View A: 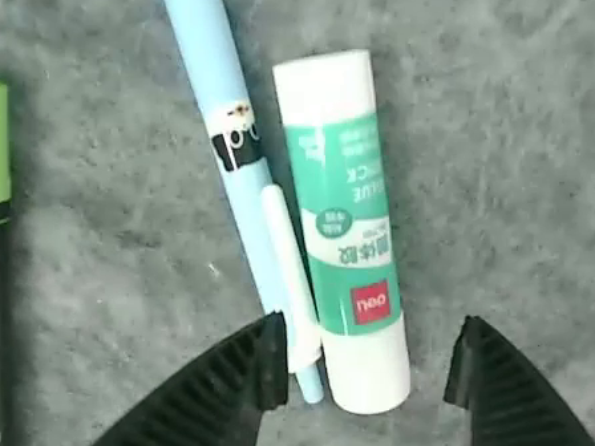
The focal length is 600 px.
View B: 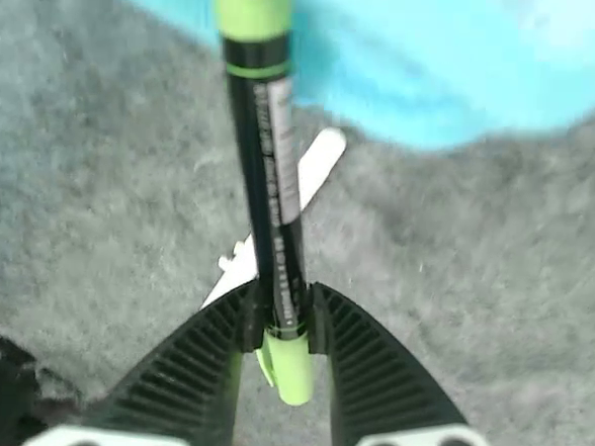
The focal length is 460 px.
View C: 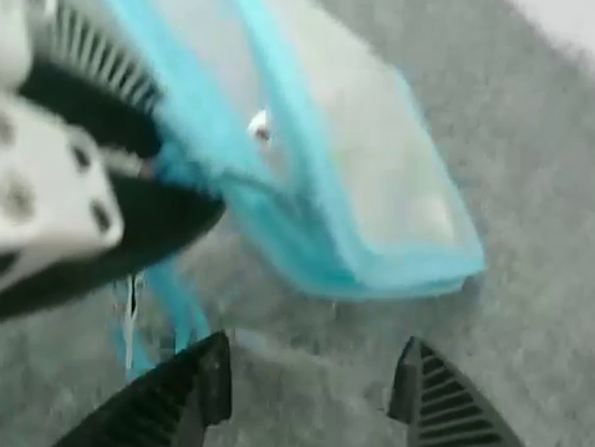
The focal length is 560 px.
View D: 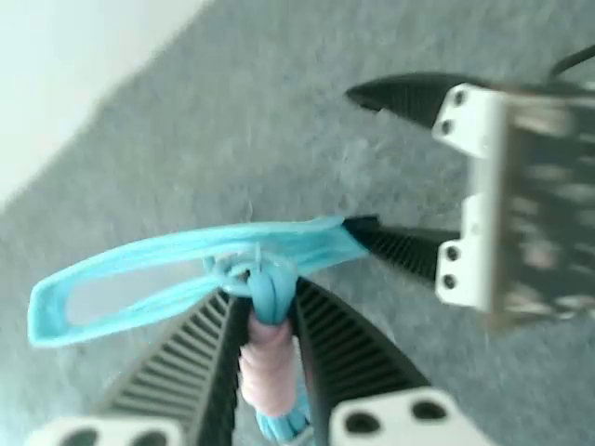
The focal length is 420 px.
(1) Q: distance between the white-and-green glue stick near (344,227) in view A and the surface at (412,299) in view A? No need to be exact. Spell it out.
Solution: three centimetres
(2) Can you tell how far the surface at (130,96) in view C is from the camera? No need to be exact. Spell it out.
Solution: twelve centimetres
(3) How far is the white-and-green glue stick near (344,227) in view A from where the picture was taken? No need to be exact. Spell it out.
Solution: thirteen centimetres
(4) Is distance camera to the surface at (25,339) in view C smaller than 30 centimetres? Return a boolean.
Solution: true
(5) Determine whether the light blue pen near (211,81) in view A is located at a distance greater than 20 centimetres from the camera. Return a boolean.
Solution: false
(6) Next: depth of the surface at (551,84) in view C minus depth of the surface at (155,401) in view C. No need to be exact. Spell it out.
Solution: twenty-five centimetres
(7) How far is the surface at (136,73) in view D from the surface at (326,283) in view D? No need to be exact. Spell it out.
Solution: twenty-nine centimetres
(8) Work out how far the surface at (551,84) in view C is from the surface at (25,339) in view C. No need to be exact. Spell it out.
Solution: thirty-three centimetres
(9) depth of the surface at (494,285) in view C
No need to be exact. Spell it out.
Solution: twenty-eight centimetres
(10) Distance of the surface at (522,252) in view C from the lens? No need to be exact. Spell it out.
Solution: thirty centimetres
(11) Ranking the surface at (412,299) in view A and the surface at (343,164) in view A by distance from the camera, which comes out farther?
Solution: the surface at (412,299) in view A
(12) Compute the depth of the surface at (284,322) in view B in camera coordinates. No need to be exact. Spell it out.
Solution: twelve centimetres
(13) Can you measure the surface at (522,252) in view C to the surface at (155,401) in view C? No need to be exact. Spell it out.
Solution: twenty-four centimetres
